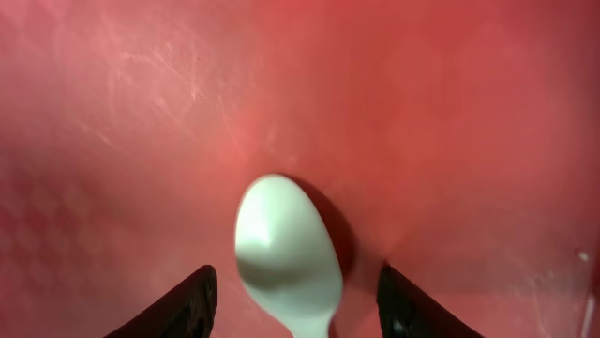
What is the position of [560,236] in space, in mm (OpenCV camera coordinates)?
(73, 19, 83)

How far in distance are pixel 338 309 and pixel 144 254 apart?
78mm

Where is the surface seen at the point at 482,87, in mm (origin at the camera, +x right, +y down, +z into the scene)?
(47, -21, 77)

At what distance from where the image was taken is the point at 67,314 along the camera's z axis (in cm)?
14.3

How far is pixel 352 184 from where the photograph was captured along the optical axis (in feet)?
0.303

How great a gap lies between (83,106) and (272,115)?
2.75 inches

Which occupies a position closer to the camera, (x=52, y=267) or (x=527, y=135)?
(x=527, y=135)

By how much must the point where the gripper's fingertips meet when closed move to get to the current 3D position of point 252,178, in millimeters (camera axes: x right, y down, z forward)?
(-14, -31, 5)

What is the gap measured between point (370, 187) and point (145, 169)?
7.8 centimetres

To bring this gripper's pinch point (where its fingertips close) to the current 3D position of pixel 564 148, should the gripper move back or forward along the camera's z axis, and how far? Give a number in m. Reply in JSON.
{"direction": "back", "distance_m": 0.018}

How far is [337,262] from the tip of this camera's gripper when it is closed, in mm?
14

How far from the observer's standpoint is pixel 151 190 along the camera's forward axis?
11.1 centimetres

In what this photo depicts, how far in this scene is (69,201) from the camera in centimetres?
12.2

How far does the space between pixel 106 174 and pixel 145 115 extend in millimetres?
31

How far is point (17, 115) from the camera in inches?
4.53

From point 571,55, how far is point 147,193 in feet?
0.431

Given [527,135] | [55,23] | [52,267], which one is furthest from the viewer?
[52,267]

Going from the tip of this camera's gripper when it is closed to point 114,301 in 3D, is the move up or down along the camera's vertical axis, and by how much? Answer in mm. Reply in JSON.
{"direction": "down", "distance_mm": 24}

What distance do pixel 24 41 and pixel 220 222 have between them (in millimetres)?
92

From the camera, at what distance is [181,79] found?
0.312ft

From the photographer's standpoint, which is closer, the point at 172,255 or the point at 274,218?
the point at 274,218

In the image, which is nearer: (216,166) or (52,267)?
(216,166)

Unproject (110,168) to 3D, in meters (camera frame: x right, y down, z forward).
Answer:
(-0.069, 0.000, 0.112)

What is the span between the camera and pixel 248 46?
3.44 inches

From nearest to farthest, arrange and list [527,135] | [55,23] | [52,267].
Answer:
[527,135]
[55,23]
[52,267]

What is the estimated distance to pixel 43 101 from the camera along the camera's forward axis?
0.110 m

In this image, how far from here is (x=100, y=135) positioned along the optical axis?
10.9 centimetres
